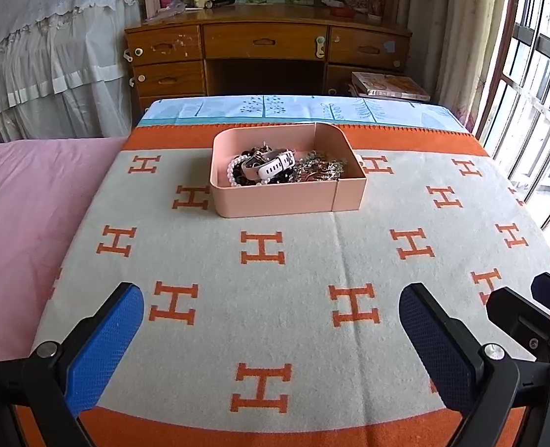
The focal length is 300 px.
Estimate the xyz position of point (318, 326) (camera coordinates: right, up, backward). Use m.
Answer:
(0.040, -0.094, -0.265)

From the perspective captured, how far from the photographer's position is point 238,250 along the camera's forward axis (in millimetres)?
322

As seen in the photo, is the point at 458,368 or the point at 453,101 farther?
the point at 453,101

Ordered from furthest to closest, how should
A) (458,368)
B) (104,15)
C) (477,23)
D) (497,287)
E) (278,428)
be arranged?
(104,15)
(477,23)
(497,287)
(278,428)
(458,368)

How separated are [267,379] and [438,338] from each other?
187 millimetres

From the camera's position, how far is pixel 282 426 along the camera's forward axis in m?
0.203

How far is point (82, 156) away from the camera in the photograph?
2.133 ft

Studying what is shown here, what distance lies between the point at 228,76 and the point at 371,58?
0.702 metres

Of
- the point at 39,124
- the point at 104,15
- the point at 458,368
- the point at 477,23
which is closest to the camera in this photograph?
the point at 458,368

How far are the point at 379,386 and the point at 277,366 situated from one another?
0.296ft

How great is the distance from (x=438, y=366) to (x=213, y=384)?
20.1 cm

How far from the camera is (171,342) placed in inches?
9.84

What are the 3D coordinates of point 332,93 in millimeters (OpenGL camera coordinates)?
(241, 533, -1162)

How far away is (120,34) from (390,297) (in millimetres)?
1443

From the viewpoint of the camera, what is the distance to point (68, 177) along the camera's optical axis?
59.6 cm

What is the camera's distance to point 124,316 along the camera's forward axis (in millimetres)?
95

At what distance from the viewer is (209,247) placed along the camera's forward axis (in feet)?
1.065

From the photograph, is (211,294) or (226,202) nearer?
(211,294)

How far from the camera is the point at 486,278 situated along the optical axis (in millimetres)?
290

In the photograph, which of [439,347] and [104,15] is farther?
[104,15]

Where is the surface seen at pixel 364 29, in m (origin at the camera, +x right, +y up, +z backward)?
(0.349, 0.731, -0.951)

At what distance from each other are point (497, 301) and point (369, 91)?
889 mm

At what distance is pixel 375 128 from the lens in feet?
1.640
